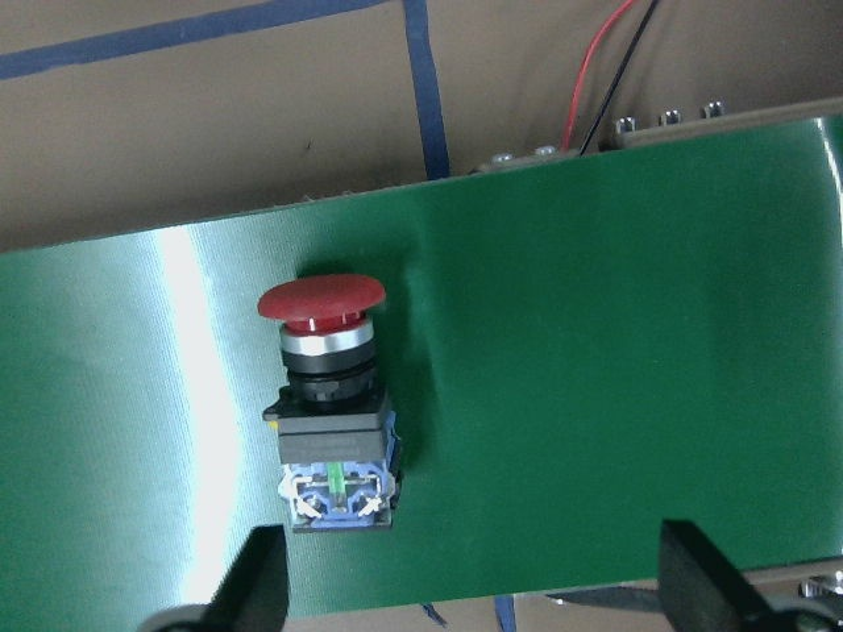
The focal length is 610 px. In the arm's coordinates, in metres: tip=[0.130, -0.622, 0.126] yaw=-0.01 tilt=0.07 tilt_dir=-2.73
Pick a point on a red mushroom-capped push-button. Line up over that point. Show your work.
Red mushroom-capped push-button: pixel (318, 306)
Going straight down, the gripper lands at: (469, 462)
Offset right in the picture ≈ -0.045 m
Offset up in the picture ≈ 0.060 m
Picture right, in the arm's axes = (cos(yaw), sin(yaw)) = (cos(-0.01), sin(-0.01)) = (1.000, -0.010)
Picture up, in the arm's axes = (-sin(yaw), cos(yaw)) = (0.010, 1.000)
Move = offset right × picture right + offset up × picture up = -0.045 × (1.000, -0.010) + 0.060 × (0.010, 1.000) = (-0.044, 0.060) m
New position = tip + move = (0.130, -0.622) + (-0.044, 0.060) = (0.086, -0.562) m
Distance to move = √((-0.044)² + 0.060²) = 0.074 m
Already lined up (within 0.02 m)? 0.074 ≥ 0.02, so no
